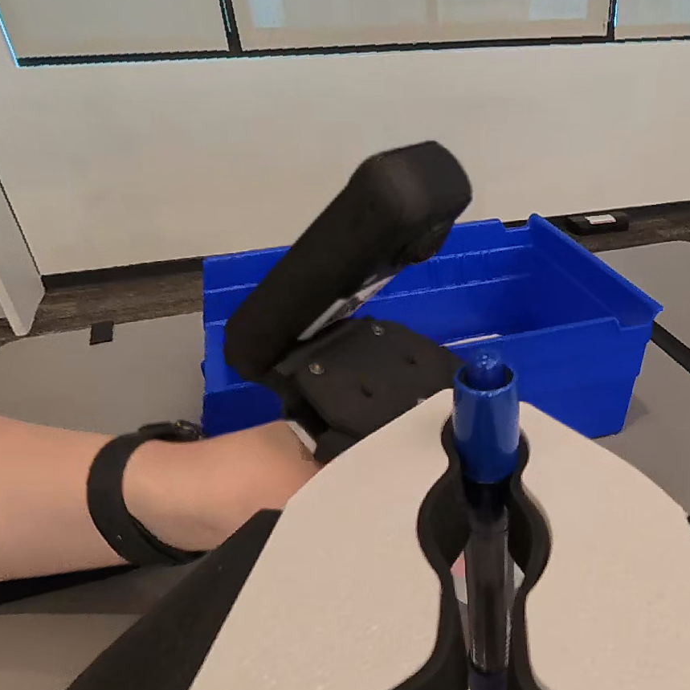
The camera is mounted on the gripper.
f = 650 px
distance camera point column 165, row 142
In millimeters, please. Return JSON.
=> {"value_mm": 2803}
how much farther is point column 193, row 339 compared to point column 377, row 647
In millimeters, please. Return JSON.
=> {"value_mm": 605}
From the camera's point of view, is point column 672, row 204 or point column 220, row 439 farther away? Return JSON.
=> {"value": "point column 672, row 204"}
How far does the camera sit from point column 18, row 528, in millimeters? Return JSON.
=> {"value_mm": 337}
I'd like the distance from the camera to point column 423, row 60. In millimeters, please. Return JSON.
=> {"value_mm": 2791}
